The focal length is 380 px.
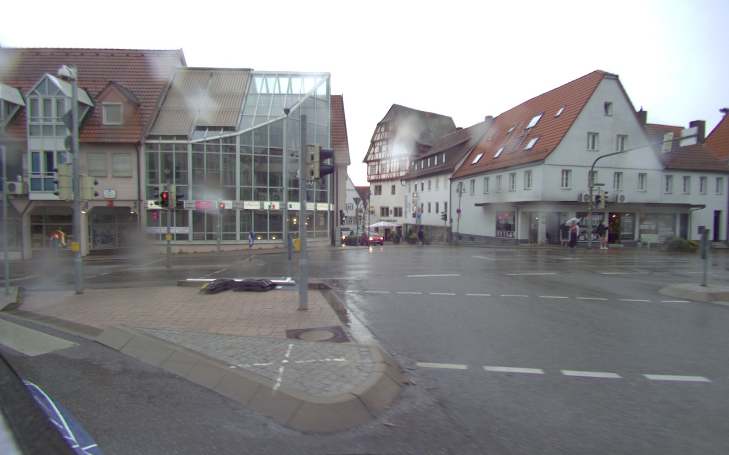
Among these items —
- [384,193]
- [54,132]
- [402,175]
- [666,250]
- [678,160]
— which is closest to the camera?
[54,132]

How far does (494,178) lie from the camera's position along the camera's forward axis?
3089cm

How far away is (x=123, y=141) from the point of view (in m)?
21.0

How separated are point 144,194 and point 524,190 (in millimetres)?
24864

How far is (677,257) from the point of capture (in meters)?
24.0

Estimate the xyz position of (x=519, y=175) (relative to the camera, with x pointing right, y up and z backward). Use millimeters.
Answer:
(11782, 3628, -27854)

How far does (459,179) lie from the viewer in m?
35.4

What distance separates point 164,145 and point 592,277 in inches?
847

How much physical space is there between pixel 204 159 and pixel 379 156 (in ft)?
144

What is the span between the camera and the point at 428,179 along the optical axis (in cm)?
4345

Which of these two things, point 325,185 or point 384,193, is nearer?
point 325,185

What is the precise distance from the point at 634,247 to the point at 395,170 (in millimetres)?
37092

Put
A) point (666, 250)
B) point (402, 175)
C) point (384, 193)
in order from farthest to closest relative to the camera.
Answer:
point (384, 193)
point (402, 175)
point (666, 250)

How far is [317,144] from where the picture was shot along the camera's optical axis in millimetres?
6466

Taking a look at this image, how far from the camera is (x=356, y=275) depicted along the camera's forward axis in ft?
36.6

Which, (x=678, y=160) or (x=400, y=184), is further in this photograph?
(x=400, y=184)

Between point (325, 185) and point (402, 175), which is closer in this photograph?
point (325, 185)

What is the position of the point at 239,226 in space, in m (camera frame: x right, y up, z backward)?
(-7.00, -0.01, -22.30)

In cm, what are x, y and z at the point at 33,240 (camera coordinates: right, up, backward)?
(-2052, -91, -2389)

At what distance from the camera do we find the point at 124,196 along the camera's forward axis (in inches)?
840

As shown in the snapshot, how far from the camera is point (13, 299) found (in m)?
8.17

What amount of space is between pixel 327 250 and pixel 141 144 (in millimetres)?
12104

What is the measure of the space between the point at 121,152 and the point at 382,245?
23252 mm
